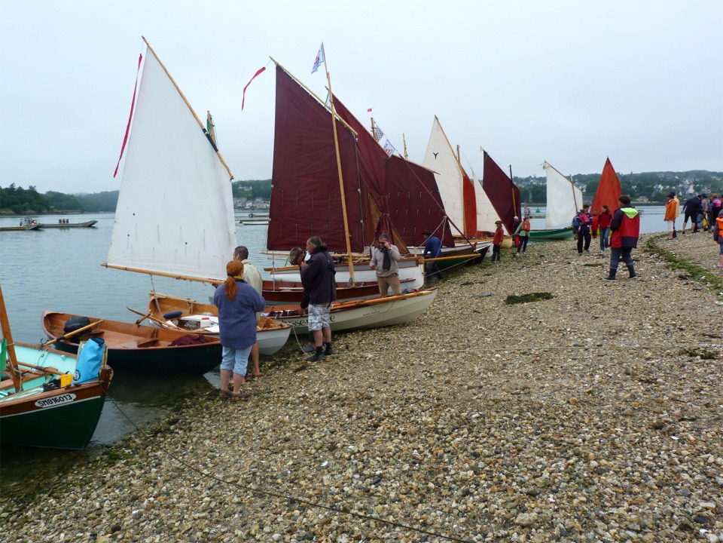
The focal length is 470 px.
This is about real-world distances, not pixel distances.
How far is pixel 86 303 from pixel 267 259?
58.3 ft

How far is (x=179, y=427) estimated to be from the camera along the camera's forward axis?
733cm

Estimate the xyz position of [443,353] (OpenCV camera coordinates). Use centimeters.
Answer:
(158, 158, 912)

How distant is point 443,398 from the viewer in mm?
6734

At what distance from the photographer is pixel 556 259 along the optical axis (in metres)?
20.7

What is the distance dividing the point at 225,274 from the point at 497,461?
8571 mm

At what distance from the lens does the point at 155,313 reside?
12.5m

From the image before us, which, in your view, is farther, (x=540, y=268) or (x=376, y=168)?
(x=540, y=268)

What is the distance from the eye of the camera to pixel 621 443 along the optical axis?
4.95m

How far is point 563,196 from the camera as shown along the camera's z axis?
35.5m

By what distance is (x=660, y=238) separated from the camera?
24.1 meters

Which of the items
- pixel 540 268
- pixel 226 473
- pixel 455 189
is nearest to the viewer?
pixel 226 473

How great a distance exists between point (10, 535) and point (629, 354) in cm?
860

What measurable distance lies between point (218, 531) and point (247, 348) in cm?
313

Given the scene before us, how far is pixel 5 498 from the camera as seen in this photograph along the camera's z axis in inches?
228

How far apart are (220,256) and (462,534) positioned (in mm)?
9134

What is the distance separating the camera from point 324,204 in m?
14.0

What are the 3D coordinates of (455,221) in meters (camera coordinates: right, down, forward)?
(5.13, -2.74, 25.73)

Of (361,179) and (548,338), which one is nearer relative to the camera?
(548,338)

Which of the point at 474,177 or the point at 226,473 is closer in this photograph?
the point at 226,473

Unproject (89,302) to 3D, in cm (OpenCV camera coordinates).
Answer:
(-1263, 145, 2189)

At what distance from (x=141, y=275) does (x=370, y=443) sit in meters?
28.3

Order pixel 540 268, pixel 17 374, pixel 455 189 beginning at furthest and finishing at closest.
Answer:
pixel 455 189 → pixel 540 268 → pixel 17 374
